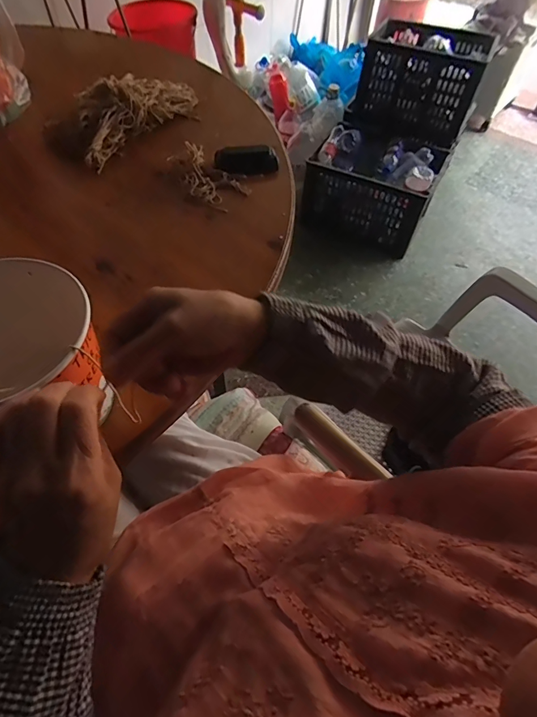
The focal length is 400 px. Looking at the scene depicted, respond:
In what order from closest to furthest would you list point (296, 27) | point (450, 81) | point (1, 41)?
point (1, 41)
point (450, 81)
point (296, 27)

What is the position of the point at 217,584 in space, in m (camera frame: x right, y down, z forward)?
(-0.043, 0.190, 0.323)

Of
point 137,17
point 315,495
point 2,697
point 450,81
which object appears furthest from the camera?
point 450,81

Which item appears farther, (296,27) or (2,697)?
(296,27)

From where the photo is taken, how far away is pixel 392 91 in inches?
62.94

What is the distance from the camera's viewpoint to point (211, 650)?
0.250 meters

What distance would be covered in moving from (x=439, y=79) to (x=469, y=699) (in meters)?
1.837

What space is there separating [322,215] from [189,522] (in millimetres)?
1551

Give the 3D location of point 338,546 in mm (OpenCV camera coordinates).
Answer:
(50, 135, 281)

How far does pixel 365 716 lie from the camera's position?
7.38 inches

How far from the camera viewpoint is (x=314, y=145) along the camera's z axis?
67.97 inches

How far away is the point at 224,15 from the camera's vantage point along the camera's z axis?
136.1 cm

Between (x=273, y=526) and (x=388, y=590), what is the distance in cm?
16.0

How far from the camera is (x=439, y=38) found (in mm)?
1586

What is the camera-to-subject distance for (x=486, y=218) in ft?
6.161

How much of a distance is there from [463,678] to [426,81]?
6.023ft

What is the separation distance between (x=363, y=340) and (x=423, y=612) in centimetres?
18.4

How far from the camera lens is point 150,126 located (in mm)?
750

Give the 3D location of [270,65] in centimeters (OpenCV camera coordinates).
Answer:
(0.3, -139.4, 196.8)

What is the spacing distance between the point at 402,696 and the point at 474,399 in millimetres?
227

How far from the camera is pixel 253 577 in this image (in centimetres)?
31.5

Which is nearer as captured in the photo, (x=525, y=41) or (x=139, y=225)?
(x=139, y=225)

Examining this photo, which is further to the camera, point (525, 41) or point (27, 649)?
point (525, 41)
